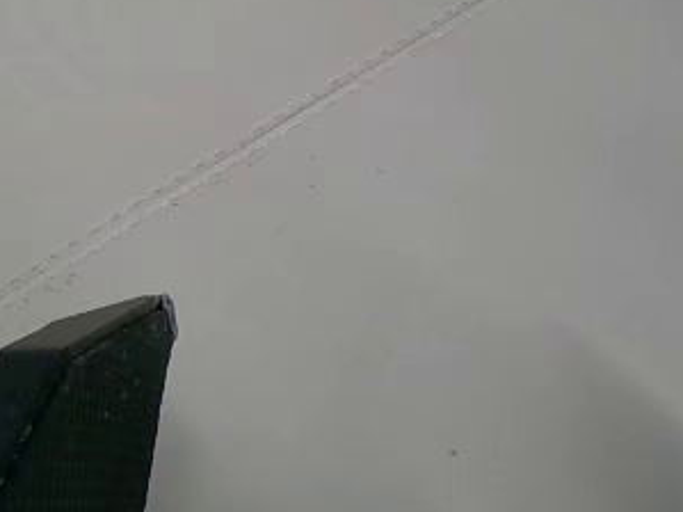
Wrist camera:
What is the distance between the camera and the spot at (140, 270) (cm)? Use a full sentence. From the lens, the spot at (140, 270) is about 15.7 centimetres away.
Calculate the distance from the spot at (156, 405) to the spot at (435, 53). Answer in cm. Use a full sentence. The direct distance between the spot at (156, 405) and the spot at (435, 53) works out to 11.0 centimetres.
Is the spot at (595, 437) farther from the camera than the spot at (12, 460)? Yes.
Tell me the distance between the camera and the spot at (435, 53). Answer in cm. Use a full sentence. From where the picture was taken, the spot at (435, 53) is about 18.4 centimetres away.
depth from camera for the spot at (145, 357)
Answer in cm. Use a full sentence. Along the camera's viewing axis, the spot at (145, 357) is 9.3 centimetres out.
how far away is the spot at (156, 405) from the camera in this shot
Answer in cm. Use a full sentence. Along the camera's viewing axis, the spot at (156, 405) is 9.7 centimetres out.
